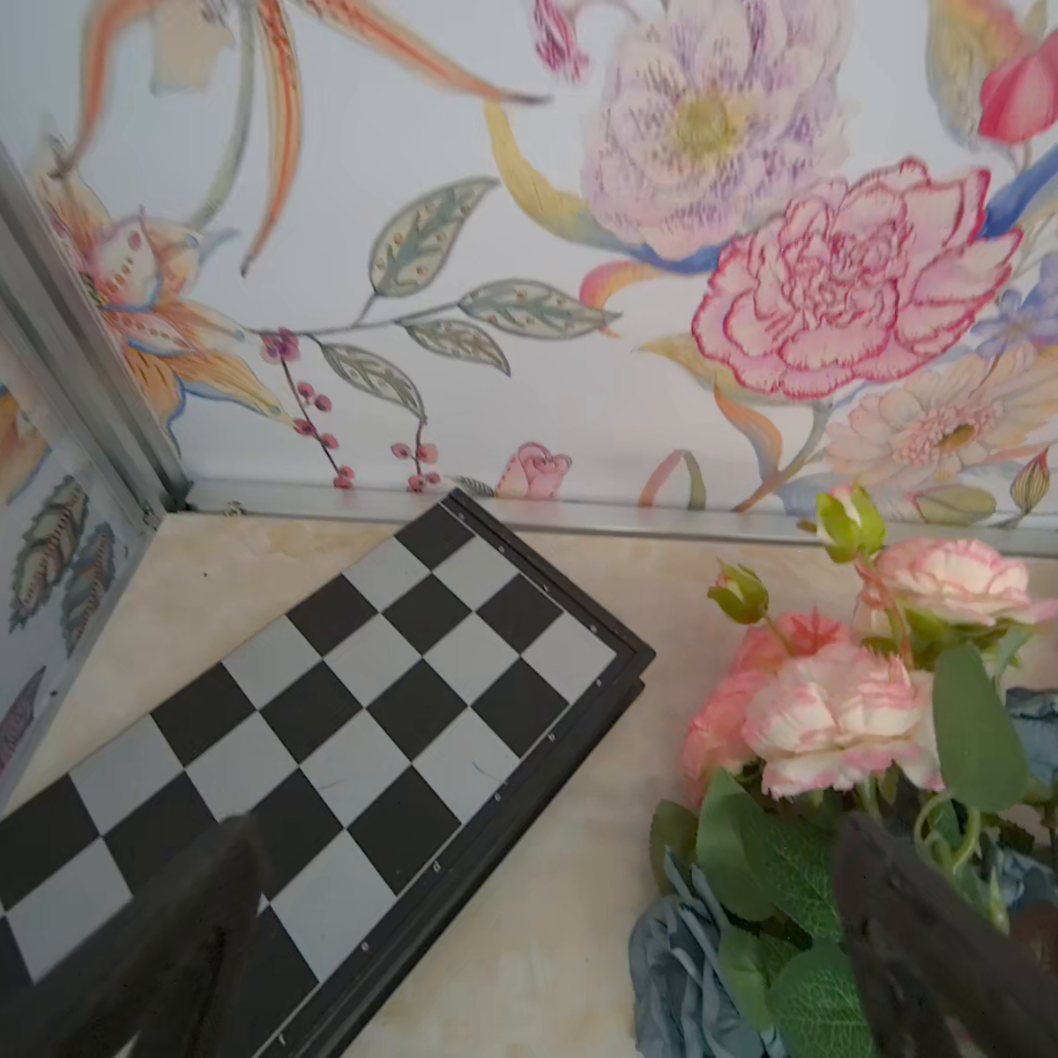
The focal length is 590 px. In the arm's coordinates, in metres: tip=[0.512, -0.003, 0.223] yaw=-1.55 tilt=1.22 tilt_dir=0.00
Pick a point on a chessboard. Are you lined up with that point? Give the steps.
Chessboard: at (395, 725)
Spot straight below the gripper: (525, 1010)
Error right in the picture ≈ -0.064 m
Error up in the picture ≈ 0.097 m
Picture right, in the arm's axes = (cos(yaw), sin(yaw)) = (cos(-1.55), sin(-1.55)) = (0.021, -1.000)
Picture up, in the arm's axes = (-sin(yaw), cos(yaw)) = (1.000, 0.021)
Move = error right × picture right + error up × picture up = -0.064 × (0.021, -1.000) + 0.097 × (1.000, 0.021) = (0.096, 0.066) m
New position = tip + move = (0.512, -0.003) + (0.096, 0.066) = (0.608, 0.063) m
Distance to move = √(0.096² + 0.066²) = 0.116 m
Lined up (within 0.02 m)? 0.116 ≥ 0.02, so no
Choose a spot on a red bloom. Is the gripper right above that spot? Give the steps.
Red bloom: at (1042, 82)
Spot straight below the gripper: (525, 1010)
Error right in the picture ≈ 0.208 m
Error up in the picture ≈ 0.267 m
Picture right, in the arm's axes = (cos(yaw), sin(yaw)) = (cos(-1.55), sin(-1.55)) = (0.021, -1.000)
Picture up, in the arm's axes = (-sin(yaw), cos(yaw)) = (1.000, 0.021)
Move = error right × picture right + error up × picture up = 0.208 × (0.021, -1.000) + 0.267 × (1.000, 0.021) = (0.271, -0.202) m
New position = tip + move = (0.512, -0.003) + (0.271, -0.202) = (0.783, -0.205) m
Distance to move = √(0.271² + (-0.202)²) = 0.338 m
Lined up (within 0.02 m)? 0.338 ≥ 0.02, so no
